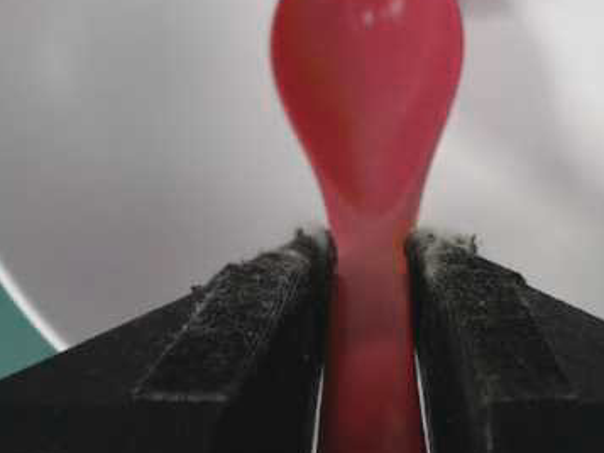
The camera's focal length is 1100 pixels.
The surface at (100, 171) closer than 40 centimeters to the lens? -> yep
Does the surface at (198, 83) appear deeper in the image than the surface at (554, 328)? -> yep
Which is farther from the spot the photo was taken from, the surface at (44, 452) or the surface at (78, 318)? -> Between the surface at (44, 452) and the surface at (78, 318), the greater distance from the camera belongs to the surface at (78, 318).
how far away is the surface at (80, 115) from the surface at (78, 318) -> Going straight from the surface at (78, 318) to the surface at (80, 115) covers 4.2 centimeters.
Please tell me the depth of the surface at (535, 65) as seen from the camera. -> The surface at (535, 65) is at a depth of 22.4 centimeters.
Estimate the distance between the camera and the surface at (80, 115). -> The range from the camera to the surface at (80, 115) is 22.7 centimeters.
